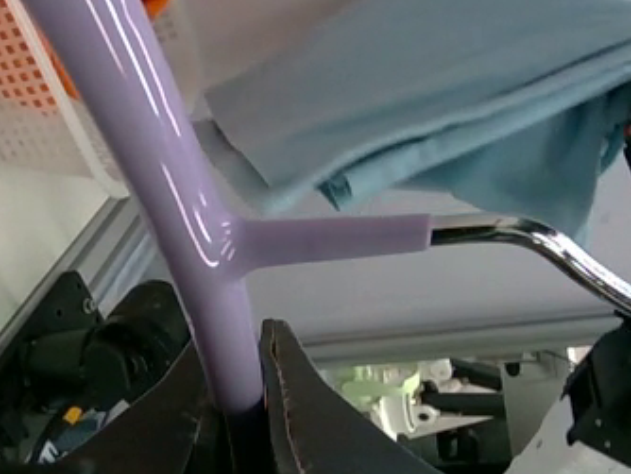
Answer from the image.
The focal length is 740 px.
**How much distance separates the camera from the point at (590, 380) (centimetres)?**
48.0 cm or so.

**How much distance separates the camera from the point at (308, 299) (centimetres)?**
90.1 cm or so.

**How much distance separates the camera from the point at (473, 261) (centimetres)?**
83.5 cm or so.

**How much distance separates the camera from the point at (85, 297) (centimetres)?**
64.7 cm or so.

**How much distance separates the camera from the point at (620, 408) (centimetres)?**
45.8 cm or so.

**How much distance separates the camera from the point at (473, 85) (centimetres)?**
51.1 cm or so.

